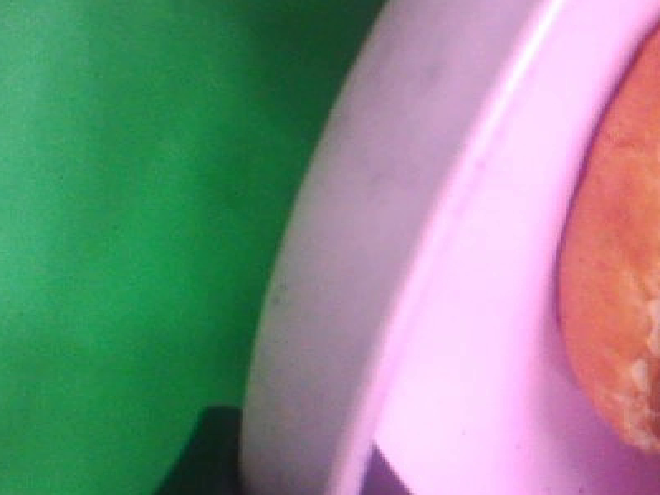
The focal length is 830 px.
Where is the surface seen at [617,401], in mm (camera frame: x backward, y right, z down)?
(-164, 55, 30)

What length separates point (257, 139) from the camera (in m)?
0.220

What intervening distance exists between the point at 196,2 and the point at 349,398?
0.456ft

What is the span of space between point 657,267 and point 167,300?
114 millimetres

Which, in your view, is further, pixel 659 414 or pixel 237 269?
pixel 237 269

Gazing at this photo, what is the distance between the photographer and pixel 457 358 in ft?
0.490

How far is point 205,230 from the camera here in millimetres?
213

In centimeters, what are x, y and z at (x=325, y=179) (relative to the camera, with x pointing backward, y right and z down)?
(-9.6, -0.1, -0.8)

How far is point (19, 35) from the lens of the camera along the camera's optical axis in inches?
6.57

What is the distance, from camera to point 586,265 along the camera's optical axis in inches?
6.48

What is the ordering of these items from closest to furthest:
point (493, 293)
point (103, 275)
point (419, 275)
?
point (419, 275) → point (493, 293) → point (103, 275)

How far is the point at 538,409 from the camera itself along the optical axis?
177 mm

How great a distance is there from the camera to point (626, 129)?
0.524 feet

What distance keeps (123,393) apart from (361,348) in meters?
0.132

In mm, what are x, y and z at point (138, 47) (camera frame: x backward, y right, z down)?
(-188, -44, -46)

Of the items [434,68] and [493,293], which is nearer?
[434,68]

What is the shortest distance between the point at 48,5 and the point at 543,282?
11.5cm

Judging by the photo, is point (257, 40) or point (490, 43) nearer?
point (490, 43)

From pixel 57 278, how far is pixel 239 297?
0.057 meters

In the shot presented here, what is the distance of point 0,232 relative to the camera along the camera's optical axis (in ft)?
0.562

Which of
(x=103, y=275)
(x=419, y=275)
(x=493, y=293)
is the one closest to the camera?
(x=419, y=275)

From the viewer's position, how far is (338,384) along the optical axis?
87 mm

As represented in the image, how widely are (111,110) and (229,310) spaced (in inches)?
2.58
